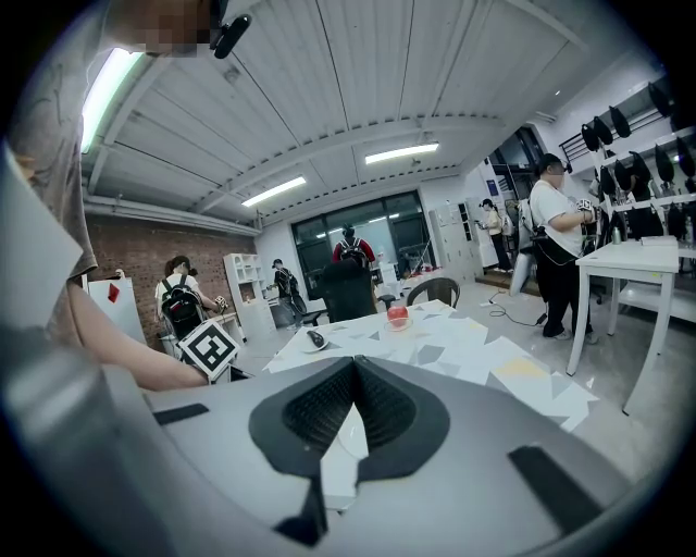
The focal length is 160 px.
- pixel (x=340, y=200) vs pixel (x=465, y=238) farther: Pixel (x=340, y=200).
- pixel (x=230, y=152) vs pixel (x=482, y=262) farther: Pixel (x=482, y=262).
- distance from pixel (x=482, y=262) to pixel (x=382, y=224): 2.5 metres.
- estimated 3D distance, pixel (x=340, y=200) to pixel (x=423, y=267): 2.6 metres.
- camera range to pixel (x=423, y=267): 3.9 metres.
